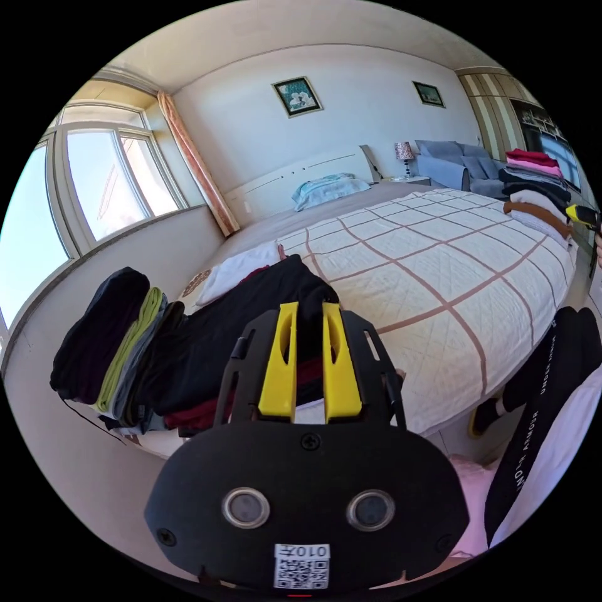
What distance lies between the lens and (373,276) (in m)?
0.39

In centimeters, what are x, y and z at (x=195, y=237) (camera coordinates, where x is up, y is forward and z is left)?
(64.5, 137.8, 99.1)

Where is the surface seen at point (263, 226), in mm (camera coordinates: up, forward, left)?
(798, 1603, 395)

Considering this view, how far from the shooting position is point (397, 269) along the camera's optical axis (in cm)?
37.8

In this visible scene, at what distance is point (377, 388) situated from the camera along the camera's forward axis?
6.7 cm

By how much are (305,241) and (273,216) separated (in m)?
1.44

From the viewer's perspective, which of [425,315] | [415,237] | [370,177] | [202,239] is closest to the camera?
[425,315]

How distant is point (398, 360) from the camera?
230 mm

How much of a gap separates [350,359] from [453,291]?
332 mm

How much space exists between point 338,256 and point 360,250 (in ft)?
0.24

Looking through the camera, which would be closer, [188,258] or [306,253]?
[306,253]

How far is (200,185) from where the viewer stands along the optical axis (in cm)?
144.8

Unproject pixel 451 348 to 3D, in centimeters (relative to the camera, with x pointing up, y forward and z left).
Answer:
(-6.2, 20.6, -22.5)

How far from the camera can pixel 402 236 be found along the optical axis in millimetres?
498

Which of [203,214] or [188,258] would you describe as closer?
[188,258]

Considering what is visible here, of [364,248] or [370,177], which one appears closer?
[364,248]

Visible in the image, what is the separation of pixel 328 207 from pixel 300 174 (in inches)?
41.51

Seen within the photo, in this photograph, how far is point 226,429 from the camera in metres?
0.05

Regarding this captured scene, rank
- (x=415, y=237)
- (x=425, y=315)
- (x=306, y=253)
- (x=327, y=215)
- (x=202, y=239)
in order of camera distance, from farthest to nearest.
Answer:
(x=202, y=239), (x=327, y=215), (x=306, y=253), (x=415, y=237), (x=425, y=315)

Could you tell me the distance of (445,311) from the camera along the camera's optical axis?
0.817 feet

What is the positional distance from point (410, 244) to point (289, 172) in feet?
6.76

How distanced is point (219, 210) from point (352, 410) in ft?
7.21

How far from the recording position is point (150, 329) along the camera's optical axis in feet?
1.08
